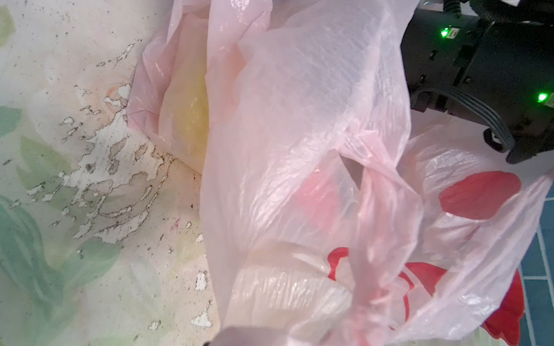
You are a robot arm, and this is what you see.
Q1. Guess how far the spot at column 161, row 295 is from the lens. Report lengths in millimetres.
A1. Approx. 180mm.

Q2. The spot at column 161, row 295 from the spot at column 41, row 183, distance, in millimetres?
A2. Approx. 98mm.

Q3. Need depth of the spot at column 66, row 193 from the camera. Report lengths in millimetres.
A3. Approx. 153mm.

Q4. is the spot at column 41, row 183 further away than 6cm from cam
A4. Yep.

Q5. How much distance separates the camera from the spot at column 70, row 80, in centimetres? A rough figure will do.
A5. Approx. 17cm.

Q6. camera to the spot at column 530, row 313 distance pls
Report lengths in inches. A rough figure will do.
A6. Approx. 29in.

